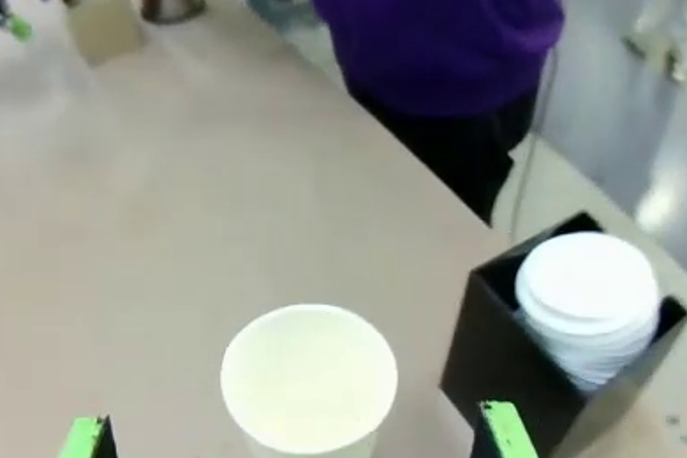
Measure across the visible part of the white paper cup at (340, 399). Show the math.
Physical size ≈ 8.3 cm
Opposite edges: (247, 444), (396, 373)
Size in pixels = √((396 - 247)² + (444 - 373)²) = 165 px
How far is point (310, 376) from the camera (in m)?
0.376
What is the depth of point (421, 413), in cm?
47.4
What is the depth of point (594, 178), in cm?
188.8
